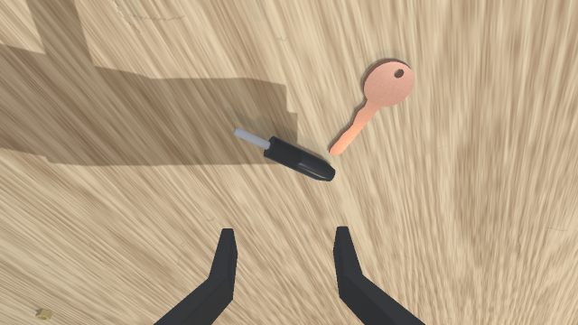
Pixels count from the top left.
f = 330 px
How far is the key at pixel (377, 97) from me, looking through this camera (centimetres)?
14.2
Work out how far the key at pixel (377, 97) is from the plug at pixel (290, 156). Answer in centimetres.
4.7
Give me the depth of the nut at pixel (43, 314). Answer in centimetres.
27.1
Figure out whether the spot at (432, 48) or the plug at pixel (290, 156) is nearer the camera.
spot at (432, 48)
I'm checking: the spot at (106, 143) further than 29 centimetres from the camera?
No.
